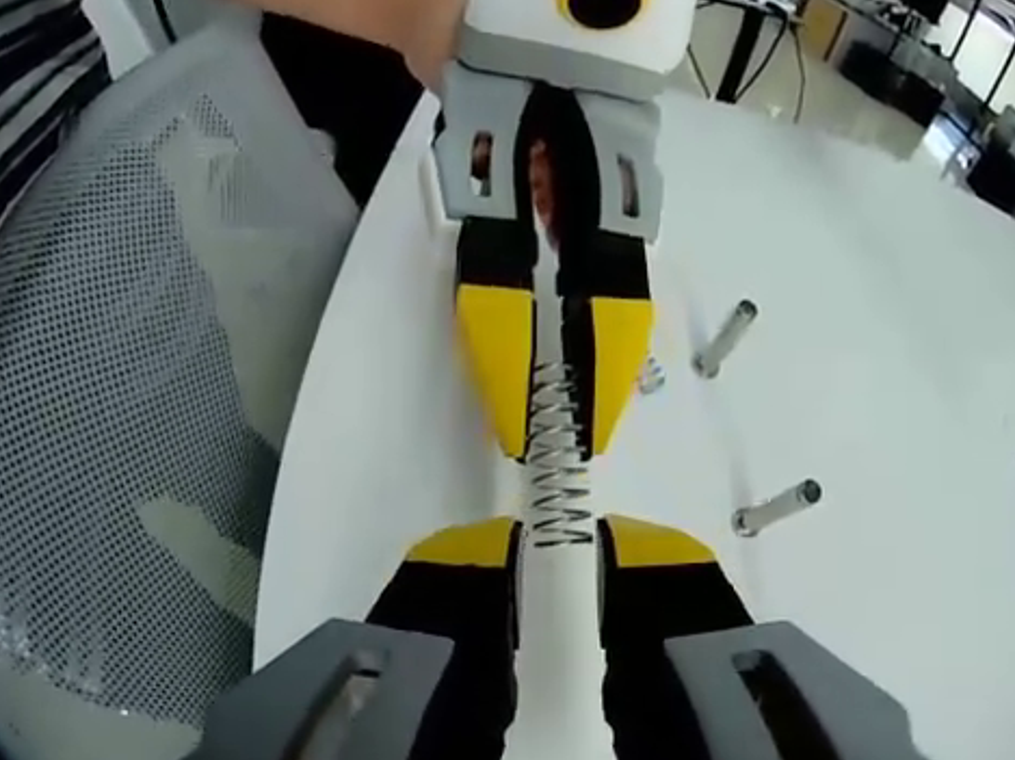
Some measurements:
Between the spring and the metal pin @ (706, 362), which is nearer the lens?
Answer: The spring.
Would the spring go between two walls 2.9 centimetres apart?
Answer: Yes.
